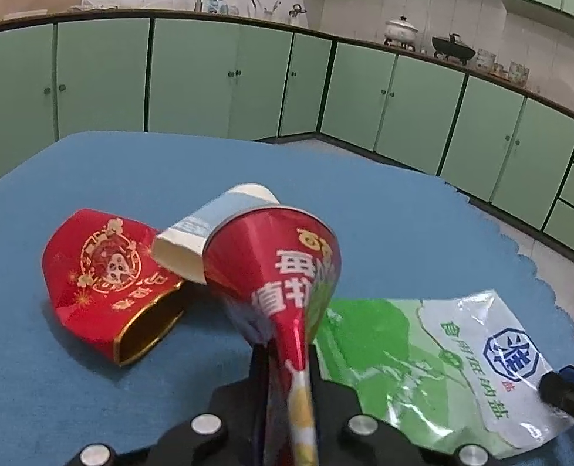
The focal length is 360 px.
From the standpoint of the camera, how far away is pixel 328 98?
2.45m

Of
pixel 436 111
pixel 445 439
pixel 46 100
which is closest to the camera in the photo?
pixel 445 439

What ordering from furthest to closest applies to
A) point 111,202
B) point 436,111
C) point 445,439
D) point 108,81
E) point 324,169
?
point 436,111 → point 108,81 → point 324,169 → point 111,202 → point 445,439

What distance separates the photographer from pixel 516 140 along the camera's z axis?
1703 millimetres

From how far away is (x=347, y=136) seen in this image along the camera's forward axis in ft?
8.05

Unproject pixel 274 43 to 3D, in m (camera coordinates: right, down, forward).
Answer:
(-0.067, -1.092, 1.874)

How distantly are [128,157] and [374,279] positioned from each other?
12.11 inches

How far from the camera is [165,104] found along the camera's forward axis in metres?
1.56

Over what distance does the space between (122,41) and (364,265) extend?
1.49 m

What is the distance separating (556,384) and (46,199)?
412 millimetres

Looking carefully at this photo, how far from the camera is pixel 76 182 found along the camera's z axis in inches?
12.71

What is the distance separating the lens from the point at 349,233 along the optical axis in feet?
0.97

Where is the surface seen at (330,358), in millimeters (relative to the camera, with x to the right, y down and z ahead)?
(20, 58, 160)

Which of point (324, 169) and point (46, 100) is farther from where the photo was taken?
point (46, 100)

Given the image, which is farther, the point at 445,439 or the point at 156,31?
the point at 156,31

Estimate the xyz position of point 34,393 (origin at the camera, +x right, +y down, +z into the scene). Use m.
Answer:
(-0.120, 0.072, 0.127)

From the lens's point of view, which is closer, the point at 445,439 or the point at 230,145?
the point at 445,439

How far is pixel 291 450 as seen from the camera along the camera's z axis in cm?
7.2

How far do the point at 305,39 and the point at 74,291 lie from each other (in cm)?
228.8

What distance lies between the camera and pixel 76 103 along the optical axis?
1223mm

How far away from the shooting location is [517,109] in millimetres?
1640

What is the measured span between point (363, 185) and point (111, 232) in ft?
0.94

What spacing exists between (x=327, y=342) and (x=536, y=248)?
1997 millimetres
